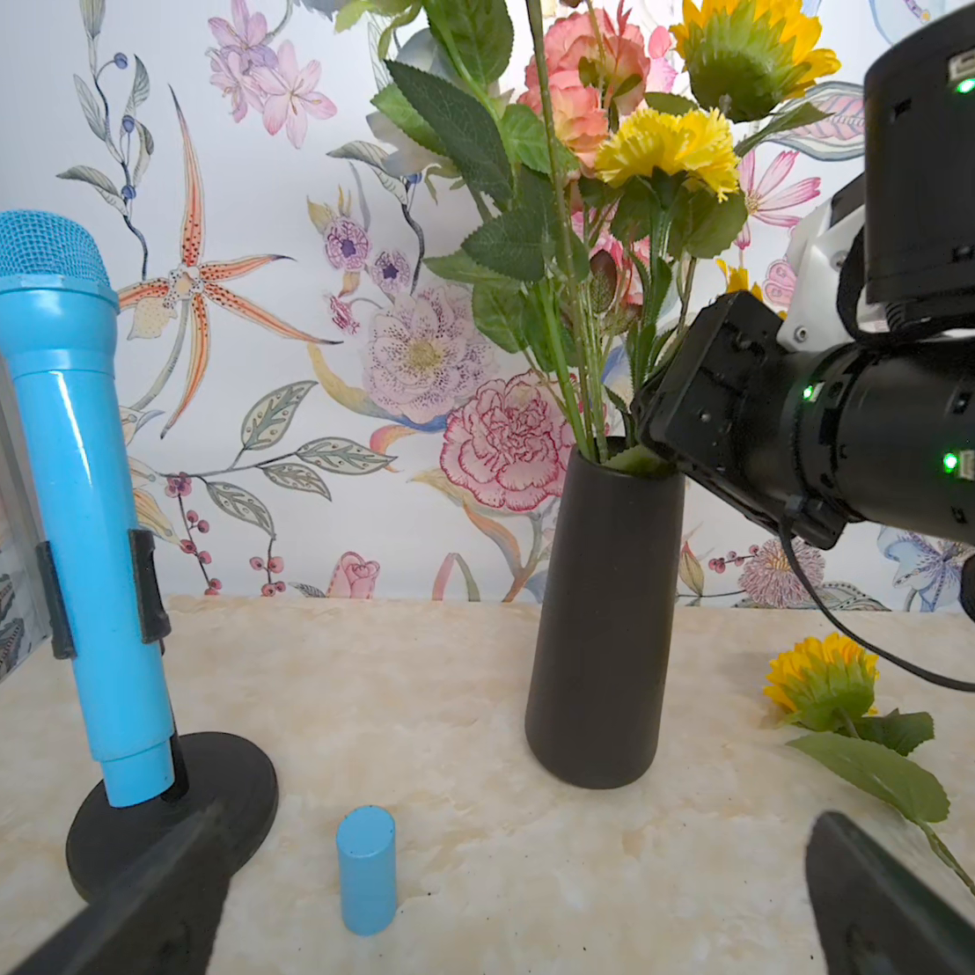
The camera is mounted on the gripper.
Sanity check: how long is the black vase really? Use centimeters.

21.6

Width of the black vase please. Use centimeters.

8.1

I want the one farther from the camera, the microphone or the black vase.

black vase

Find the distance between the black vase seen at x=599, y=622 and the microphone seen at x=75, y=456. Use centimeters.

26.9

